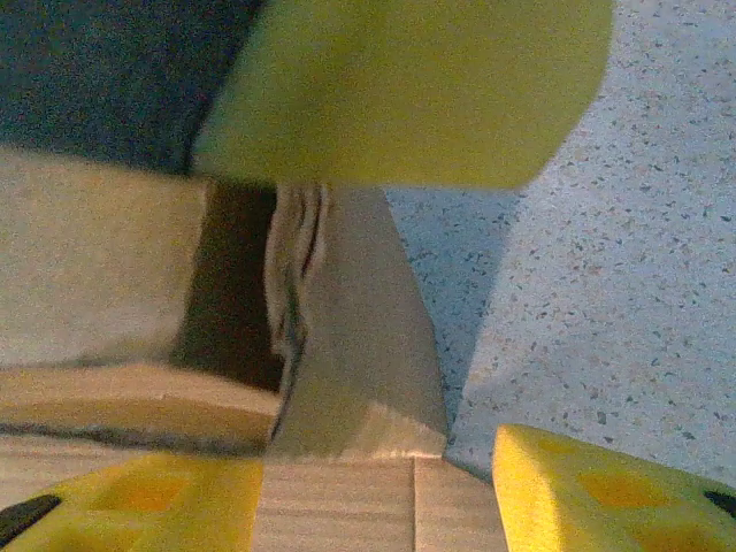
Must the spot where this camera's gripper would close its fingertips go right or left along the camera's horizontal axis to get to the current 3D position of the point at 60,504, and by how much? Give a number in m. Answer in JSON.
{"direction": "left", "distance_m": 0.044}

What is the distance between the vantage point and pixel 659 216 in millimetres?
190

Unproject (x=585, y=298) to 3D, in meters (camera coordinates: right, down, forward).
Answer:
(0.089, 0.007, 0.185)

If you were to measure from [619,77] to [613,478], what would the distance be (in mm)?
216

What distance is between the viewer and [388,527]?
0.17m

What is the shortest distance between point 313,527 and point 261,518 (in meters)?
0.02

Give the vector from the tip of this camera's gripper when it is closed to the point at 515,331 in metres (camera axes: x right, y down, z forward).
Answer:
(0.059, -0.013, 0.094)

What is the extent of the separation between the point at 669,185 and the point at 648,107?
1.71 inches

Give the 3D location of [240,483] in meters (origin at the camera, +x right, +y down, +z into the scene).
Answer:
(-0.023, 0.036, 0.080)

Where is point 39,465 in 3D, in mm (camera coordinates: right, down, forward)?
(-162, 91, 219)

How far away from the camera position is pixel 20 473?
220 millimetres

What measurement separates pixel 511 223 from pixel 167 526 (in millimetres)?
183

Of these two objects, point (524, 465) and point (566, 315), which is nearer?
point (524, 465)

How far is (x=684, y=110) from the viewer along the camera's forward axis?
20.4 centimetres

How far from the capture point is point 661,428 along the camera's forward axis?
16.2 centimetres

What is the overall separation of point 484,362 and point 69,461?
0.663 ft

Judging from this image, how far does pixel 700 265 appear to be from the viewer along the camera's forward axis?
17.9 cm

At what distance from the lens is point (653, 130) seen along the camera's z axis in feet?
0.67

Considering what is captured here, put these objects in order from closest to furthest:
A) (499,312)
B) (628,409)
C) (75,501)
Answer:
(75,501), (628,409), (499,312)

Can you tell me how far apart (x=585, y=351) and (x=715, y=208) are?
8.3 centimetres

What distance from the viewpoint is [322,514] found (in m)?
0.18

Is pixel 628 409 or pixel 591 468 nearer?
pixel 591 468

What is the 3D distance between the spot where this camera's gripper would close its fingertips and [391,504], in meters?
0.10

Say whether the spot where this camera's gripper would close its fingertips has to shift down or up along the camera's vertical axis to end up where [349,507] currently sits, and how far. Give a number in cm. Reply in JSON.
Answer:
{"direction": "down", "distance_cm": 5.5}

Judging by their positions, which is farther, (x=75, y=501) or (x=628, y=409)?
(x=628, y=409)

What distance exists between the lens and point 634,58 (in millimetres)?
221

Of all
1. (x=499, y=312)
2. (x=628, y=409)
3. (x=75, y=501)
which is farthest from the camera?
(x=499, y=312)
